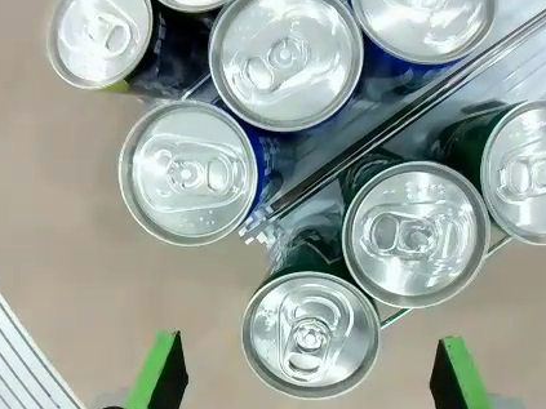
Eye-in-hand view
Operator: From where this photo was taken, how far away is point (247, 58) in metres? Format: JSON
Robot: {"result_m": 0.150}
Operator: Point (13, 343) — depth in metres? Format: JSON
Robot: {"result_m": 0.515}
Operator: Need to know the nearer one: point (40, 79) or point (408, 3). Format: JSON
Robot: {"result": "point (408, 3)"}
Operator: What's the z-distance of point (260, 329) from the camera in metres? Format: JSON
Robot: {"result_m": 0.167}
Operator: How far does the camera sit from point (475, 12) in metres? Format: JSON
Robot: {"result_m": 0.140}
